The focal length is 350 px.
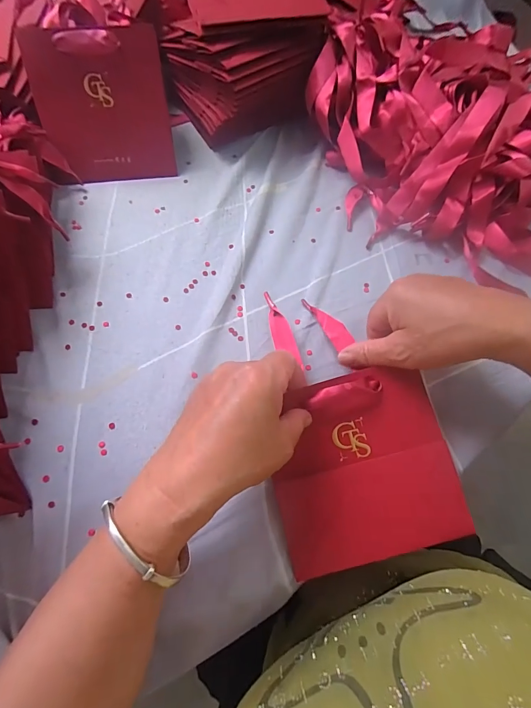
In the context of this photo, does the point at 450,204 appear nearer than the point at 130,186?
Yes

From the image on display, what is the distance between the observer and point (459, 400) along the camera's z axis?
332 mm

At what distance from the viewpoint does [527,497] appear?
43.50 inches

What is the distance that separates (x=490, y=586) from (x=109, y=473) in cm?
28.7

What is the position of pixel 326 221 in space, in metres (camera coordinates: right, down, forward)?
(0.069, -0.151, 0.395)

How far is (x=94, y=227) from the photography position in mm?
394

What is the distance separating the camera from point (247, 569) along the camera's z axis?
261 millimetres

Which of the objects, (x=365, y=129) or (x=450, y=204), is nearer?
(x=450, y=204)

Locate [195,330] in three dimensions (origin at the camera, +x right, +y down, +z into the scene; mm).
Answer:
(-68, -23, 338)

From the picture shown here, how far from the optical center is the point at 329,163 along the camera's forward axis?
43.1 centimetres

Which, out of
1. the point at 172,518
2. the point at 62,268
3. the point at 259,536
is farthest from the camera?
the point at 62,268

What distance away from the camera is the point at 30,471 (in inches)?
11.26

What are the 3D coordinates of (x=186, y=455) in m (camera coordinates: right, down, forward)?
(-0.044, 0.057, 0.194)

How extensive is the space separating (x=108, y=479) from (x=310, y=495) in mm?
164

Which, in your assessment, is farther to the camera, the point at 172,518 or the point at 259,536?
the point at 259,536

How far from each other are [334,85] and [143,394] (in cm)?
39.5

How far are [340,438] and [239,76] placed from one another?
385 millimetres

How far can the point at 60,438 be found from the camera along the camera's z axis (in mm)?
296

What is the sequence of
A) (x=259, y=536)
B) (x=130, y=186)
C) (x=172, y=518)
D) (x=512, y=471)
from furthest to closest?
1. (x=512, y=471)
2. (x=130, y=186)
3. (x=259, y=536)
4. (x=172, y=518)

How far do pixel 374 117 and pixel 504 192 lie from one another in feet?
0.519

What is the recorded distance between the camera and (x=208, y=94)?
0.413m

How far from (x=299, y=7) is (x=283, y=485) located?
19.30 inches

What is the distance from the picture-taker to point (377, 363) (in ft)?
0.893
